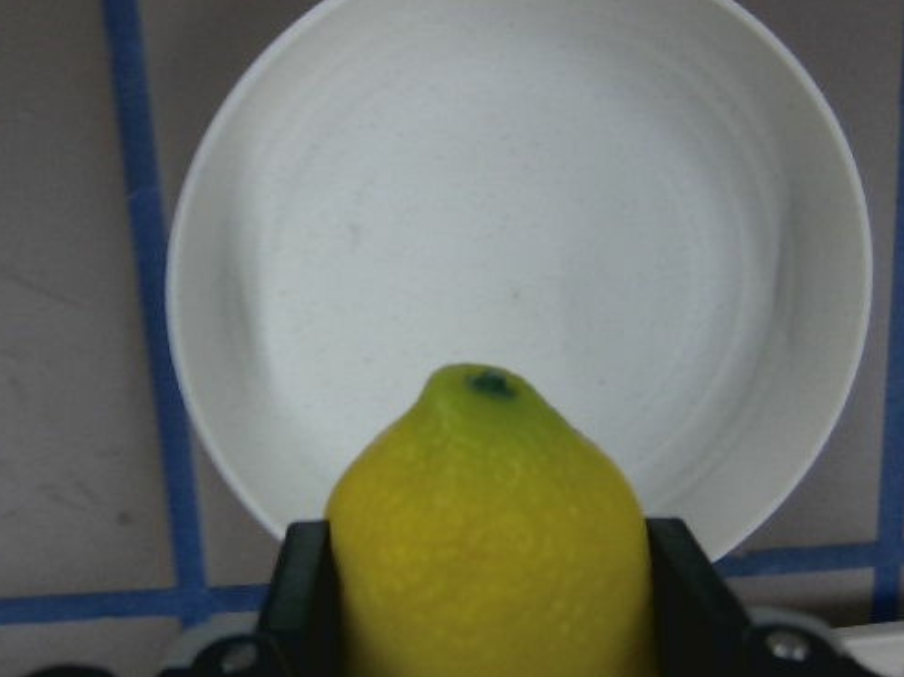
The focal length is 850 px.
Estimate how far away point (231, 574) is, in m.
0.278
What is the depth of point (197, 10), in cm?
23.9
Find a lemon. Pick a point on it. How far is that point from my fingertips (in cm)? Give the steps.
Where the fingertips would meet: at (486, 571), depth ≈ 16.0 cm
Lemon: at (488, 534), depth ≈ 12.3 cm
Forward = object depth - fingertip depth = 12.3 - 16.0 = -3.7 cm
Right of the fingertips ≈ -0.2 cm
Down from the fingertips ≈ -1.9 cm
Total distance = √(forward² + right² + down²) = √((-3.7)² + (-0.2)² + (-1.9)²) = 4.2 cm
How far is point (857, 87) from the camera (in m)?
0.256
